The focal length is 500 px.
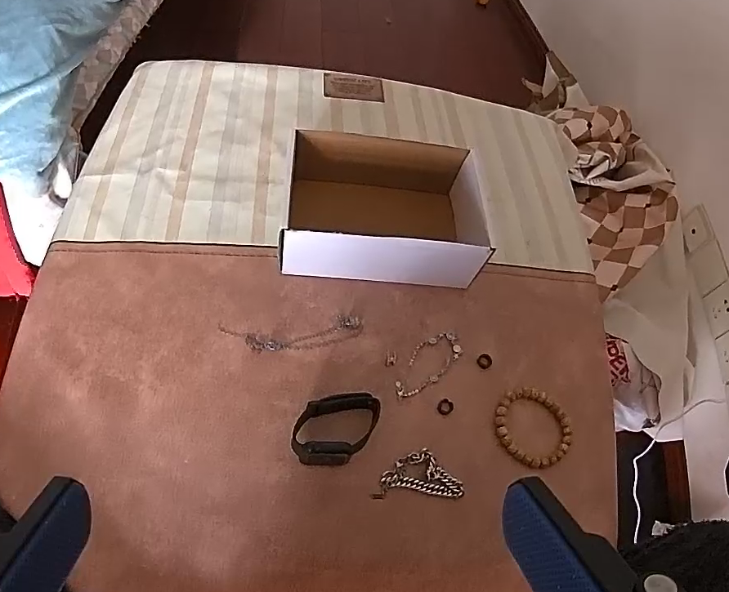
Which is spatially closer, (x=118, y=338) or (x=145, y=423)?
(x=145, y=423)

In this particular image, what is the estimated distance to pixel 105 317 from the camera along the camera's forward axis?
15.77 inches

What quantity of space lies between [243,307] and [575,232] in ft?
1.26

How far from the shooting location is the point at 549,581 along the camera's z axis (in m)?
0.09

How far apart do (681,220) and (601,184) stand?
20.7cm

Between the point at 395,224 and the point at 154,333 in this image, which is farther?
the point at 395,224

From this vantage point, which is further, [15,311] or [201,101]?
[15,311]

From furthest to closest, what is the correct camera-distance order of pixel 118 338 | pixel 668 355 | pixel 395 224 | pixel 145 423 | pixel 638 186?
pixel 638 186, pixel 668 355, pixel 395 224, pixel 118 338, pixel 145 423

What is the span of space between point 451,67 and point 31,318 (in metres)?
1.40

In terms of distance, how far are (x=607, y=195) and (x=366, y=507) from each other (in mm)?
854

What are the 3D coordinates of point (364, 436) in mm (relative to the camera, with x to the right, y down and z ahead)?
(2, 113, 395)

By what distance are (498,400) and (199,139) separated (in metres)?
0.41

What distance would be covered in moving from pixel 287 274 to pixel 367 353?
103mm

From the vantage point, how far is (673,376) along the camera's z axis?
2.535 ft

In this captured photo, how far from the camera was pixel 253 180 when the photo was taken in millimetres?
500

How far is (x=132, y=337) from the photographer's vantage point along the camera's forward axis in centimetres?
39.7

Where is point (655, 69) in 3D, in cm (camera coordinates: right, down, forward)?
(71.1, -54.4, 96.6)

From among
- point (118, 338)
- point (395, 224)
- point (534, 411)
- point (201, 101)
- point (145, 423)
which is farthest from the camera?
point (201, 101)

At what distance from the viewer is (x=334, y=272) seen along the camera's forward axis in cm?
45.0

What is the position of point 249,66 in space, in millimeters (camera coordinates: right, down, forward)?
(-140, -302, 593)

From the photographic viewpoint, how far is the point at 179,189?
0.48m

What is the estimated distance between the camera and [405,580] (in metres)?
0.34

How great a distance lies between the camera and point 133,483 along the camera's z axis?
339 millimetres
